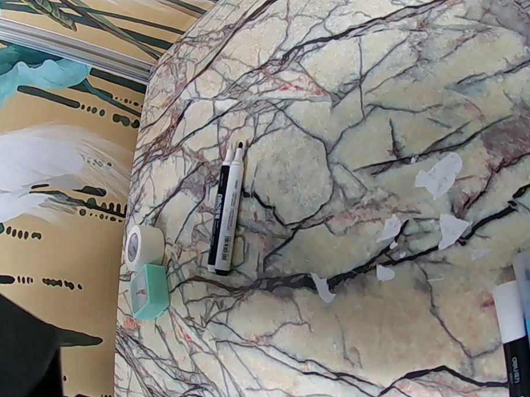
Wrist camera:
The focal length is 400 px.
Prompt: To slip past the white cap at pixel 509,312 without contact, should the gripper travel along the right or left part of the frame?
Response: left

Prompt: To keep clear of the white cap at pixel 509,312, should the operator jog the gripper to the left or right, as seen in the camera image?
Response: left

